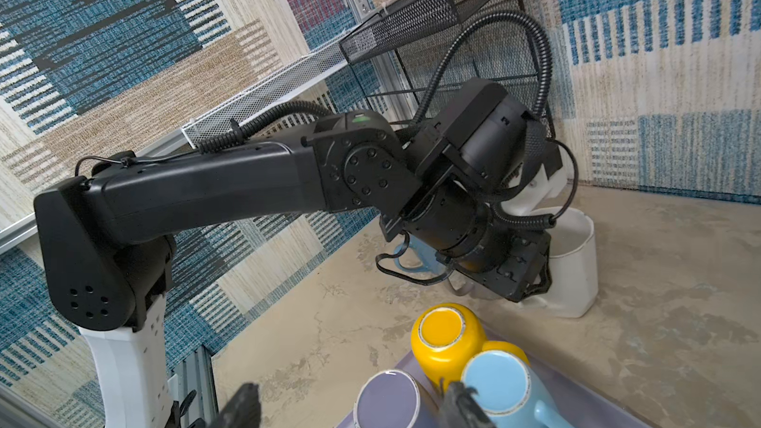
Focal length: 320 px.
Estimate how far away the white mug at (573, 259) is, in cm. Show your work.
Actual span ~ 12.3 cm
Edges: (551, 314), (590, 218)
Apparent span = sqrt((590 - 551)**2 + (314 - 218)**2) = 104 px
Distance from the camera = focal length * actual span / apparent span = 320 * 12.3 / 104 = 37.8 cm
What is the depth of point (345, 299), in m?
0.638
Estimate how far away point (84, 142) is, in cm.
59.2
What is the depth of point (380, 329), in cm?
53.2
